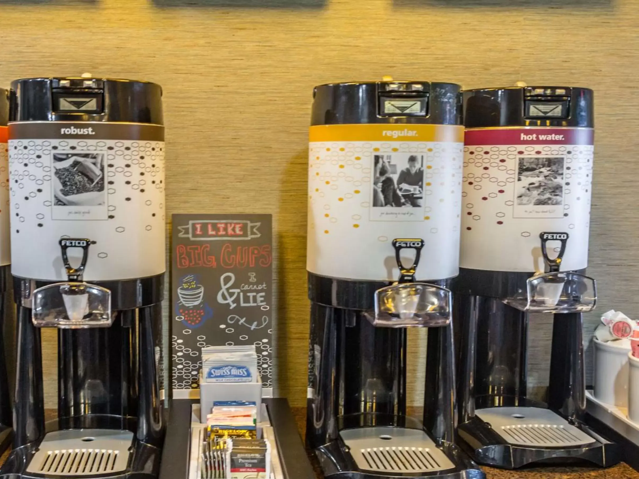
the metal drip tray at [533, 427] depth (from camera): 1.90 m
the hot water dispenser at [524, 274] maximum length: 0.58 m
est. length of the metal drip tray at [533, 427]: 0.19 m
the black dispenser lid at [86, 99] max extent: 0.21 m
